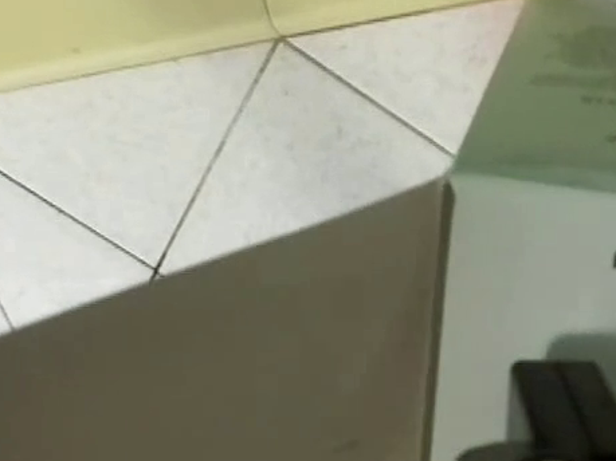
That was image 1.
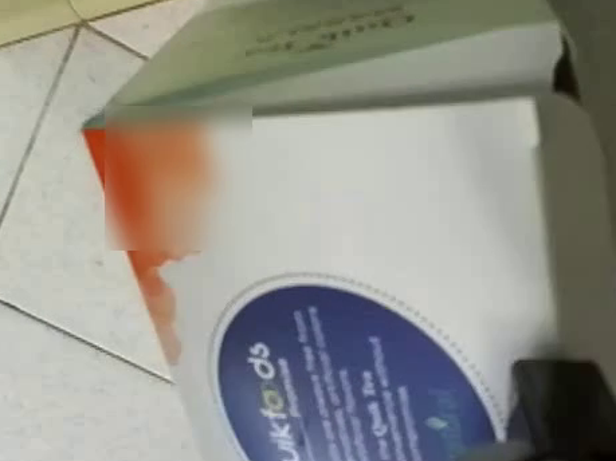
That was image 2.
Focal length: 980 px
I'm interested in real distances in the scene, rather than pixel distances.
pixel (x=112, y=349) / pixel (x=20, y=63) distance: 4 inches
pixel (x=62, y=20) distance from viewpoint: 13 inches
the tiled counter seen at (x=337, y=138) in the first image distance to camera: 13 inches
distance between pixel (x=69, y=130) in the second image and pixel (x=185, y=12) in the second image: 2 inches
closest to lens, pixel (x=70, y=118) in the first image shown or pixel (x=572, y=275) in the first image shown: Pixel (x=572, y=275) in the first image shown
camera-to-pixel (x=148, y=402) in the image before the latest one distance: 6 inches
